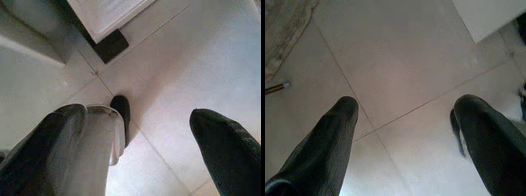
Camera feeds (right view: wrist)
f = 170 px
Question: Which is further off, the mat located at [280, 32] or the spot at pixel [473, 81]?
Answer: The mat located at [280, 32]

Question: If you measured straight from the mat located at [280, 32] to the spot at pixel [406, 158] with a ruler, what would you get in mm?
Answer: 766 mm

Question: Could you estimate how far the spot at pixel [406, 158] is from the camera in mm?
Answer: 664 mm

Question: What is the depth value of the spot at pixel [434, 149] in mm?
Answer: 644 mm

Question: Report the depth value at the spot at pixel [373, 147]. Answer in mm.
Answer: 686 mm

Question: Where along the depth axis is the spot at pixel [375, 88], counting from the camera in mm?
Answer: 669 mm

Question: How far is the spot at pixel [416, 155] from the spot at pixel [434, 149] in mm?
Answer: 73 mm

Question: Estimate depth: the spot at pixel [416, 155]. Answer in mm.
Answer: 657 mm

